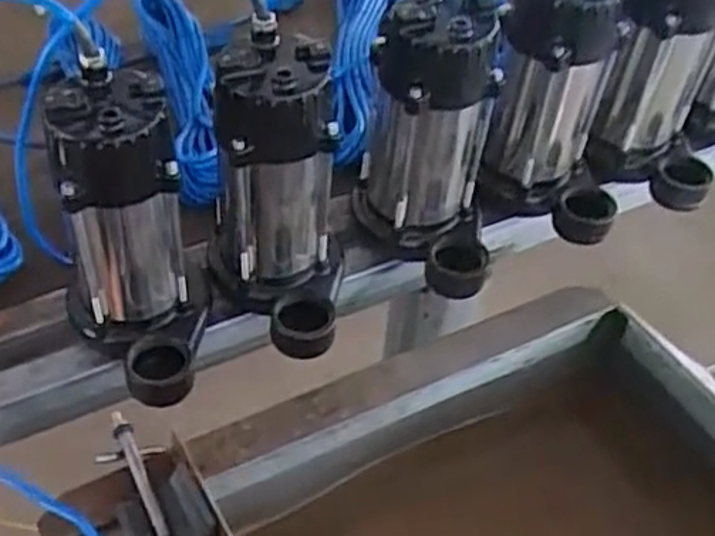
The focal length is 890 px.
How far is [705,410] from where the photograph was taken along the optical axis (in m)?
0.805

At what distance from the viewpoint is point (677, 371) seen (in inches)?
32.50

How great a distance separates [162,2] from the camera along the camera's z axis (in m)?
1.096

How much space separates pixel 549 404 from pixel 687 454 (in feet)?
0.455

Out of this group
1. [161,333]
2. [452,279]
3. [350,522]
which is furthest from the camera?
[350,522]

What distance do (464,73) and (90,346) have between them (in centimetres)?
39.2

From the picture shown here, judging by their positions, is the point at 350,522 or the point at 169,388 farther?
the point at 350,522

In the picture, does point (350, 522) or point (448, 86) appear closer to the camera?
point (448, 86)

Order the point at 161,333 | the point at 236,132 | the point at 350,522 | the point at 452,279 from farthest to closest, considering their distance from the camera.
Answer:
the point at 350,522 → the point at 452,279 → the point at 161,333 → the point at 236,132

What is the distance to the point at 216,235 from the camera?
835mm

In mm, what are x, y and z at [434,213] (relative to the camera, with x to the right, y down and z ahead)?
(71, -50, 850)

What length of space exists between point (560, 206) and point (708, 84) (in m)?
0.253

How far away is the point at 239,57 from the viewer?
679 mm

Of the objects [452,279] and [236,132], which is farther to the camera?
[452,279]

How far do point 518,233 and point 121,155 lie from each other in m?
0.462

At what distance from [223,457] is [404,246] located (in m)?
0.273

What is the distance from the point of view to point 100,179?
633mm

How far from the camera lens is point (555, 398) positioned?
946 millimetres

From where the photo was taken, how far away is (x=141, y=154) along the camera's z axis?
63.4 cm

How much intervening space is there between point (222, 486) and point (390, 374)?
0.174m

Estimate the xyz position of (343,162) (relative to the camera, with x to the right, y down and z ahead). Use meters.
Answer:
(-0.016, -0.112, 0.958)

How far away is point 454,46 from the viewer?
0.717 meters

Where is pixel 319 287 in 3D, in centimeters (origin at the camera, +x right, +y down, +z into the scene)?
(-3.5, 1.8, 80.5)
